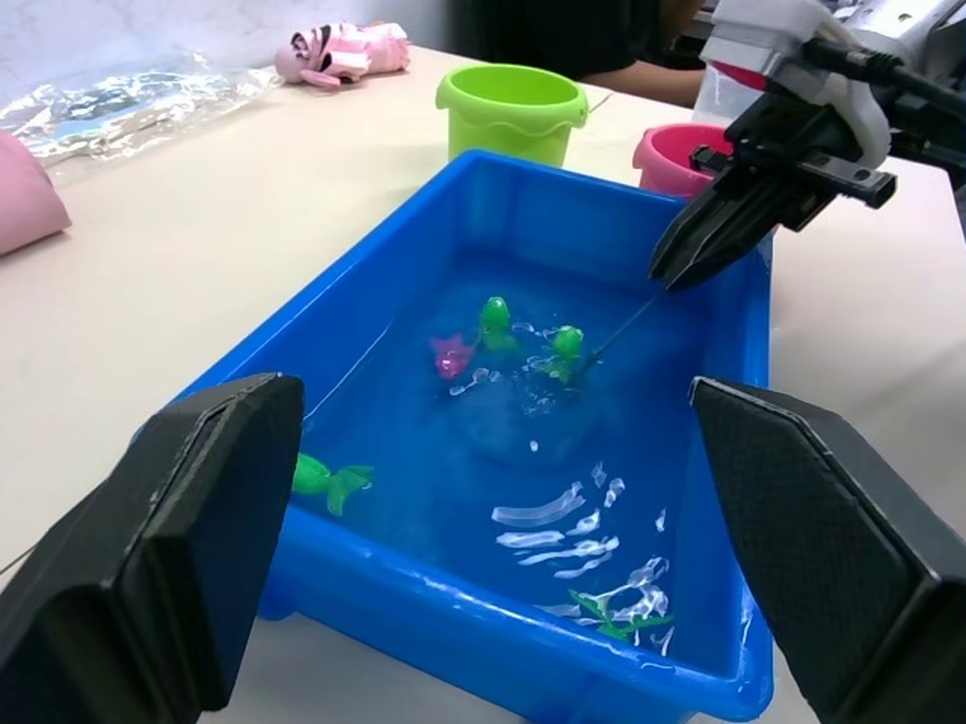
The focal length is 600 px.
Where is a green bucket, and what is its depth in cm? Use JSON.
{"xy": [521, 112], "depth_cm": 41.4}
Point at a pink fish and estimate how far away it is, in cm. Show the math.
Pixel: (455, 355)
Opposite edges: (436, 360), (473, 353)
Span in pixels = √((473 - 436)² + (360 - 353)²) = 38 px
Real span ≈ 2.0 cm
Distance from the camera = focal length × real span / span in pixels = 600 × 2.0 / 38 = 31.6 cm
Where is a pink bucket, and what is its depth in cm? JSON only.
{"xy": [661, 157], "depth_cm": 35.2}
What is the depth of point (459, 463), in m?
0.26
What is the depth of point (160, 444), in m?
0.07
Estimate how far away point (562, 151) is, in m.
0.45
